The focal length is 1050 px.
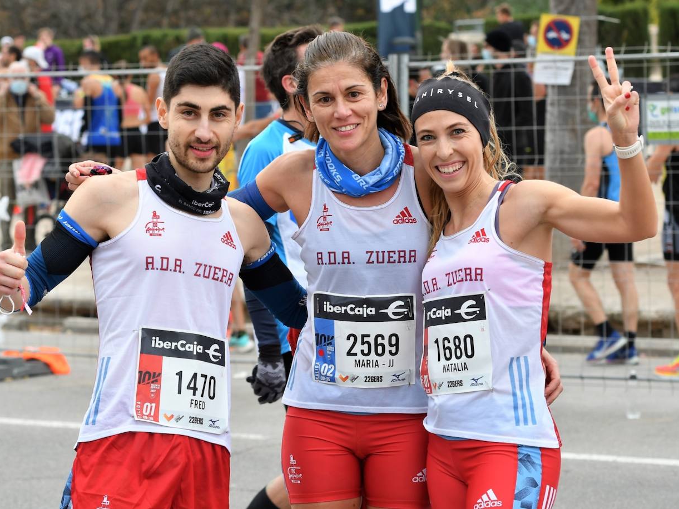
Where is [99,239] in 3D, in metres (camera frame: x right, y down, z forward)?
(-0.68, -0.04, 3.00)

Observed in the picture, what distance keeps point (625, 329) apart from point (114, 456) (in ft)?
20.1

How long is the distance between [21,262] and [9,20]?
129ft

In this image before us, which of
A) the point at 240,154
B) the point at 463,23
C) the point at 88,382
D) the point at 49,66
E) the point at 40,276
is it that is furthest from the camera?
the point at 463,23

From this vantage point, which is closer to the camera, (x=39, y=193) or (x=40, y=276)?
(x=40, y=276)

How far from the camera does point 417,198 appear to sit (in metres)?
3.40

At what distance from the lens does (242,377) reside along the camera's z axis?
848 cm

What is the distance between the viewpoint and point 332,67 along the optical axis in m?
3.31

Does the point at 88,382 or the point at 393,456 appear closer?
the point at 393,456

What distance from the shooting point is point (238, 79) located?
3.23 meters

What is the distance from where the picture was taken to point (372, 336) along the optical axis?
11.0 feet

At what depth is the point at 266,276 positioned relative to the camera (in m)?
3.44

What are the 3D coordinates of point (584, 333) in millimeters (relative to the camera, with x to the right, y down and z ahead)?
(2195, 706, 9438)

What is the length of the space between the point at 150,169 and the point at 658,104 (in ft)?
17.2

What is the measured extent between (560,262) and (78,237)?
7.63m

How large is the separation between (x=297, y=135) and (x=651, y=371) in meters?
4.66

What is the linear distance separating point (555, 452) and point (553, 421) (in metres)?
0.10

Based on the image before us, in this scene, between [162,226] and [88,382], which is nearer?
[162,226]

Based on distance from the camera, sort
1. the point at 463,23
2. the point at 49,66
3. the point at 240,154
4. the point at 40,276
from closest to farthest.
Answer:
the point at 40,276 → the point at 240,154 → the point at 49,66 → the point at 463,23

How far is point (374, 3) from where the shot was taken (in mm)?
36309

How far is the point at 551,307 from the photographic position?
9259 millimetres

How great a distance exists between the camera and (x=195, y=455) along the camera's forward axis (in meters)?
2.99

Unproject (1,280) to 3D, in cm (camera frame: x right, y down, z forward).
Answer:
(-87, 7, 273)
